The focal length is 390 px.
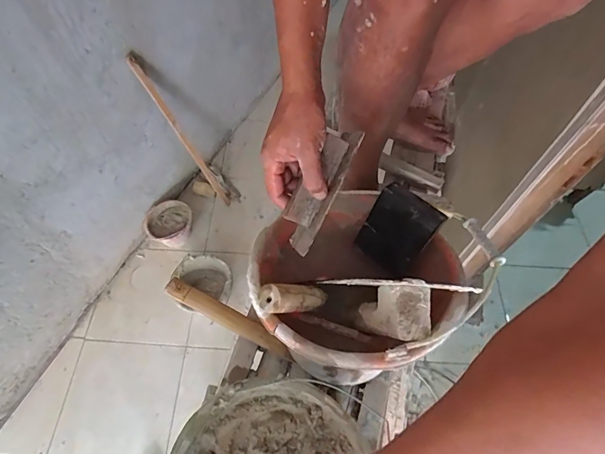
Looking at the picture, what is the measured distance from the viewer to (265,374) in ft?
2.117

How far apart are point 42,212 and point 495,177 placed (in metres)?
1.621

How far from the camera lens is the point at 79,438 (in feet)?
4.959

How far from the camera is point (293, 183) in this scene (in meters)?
0.495

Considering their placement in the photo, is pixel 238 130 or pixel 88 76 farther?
pixel 238 130

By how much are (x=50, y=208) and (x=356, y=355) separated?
139.0cm

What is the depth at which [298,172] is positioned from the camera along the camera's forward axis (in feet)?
1.643

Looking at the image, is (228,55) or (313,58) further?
(228,55)

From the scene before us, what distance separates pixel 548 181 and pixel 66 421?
192.4cm

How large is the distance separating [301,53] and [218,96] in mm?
1785

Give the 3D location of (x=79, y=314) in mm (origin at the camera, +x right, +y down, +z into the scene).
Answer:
(-1023, 398, 1733)

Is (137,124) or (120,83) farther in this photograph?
(137,124)

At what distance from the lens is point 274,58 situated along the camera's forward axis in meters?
2.420

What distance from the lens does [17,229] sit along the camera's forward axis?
1296mm

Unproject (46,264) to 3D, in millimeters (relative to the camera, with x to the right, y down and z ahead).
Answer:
(-993, 146, 1460)

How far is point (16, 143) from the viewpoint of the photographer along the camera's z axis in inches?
46.87

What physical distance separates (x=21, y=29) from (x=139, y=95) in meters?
0.542

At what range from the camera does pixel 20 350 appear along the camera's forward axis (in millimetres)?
1488

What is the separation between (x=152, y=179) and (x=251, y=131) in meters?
0.755

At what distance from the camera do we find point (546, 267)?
6.522ft

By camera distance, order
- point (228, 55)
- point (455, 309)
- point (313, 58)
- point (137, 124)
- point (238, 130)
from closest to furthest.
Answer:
point (313, 58)
point (455, 309)
point (137, 124)
point (228, 55)
point (238, 130)

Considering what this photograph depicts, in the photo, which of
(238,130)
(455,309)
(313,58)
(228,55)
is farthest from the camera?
(238,130)

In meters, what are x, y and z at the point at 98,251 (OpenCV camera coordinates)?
(-0.908, 0.108, 1.685)
